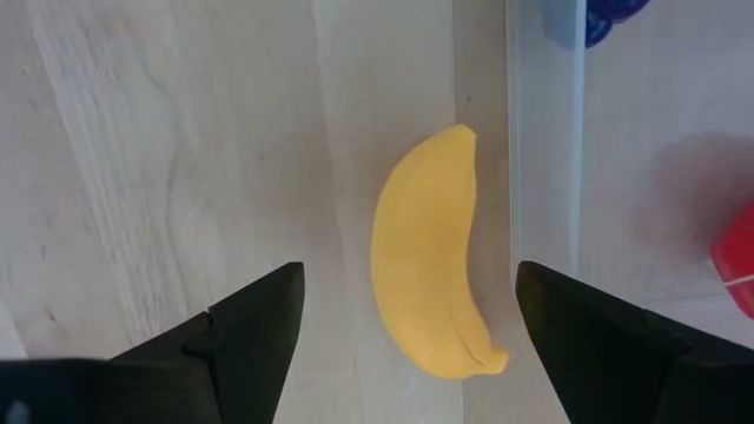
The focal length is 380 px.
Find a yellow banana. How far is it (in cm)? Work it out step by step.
Location: (432, 322)
Edges: (415, 148), (448, 378)
Size in pixels = √((448 − 415)² + (378 − 148)²) = 232 px
True size ≈ 8.3 cm
Distance = focal length × true size / size in pixels = 380 × 8.3 / 232 = 13.6 cm
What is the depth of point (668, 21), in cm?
12.8
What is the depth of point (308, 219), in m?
0.147
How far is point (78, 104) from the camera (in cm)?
13.4
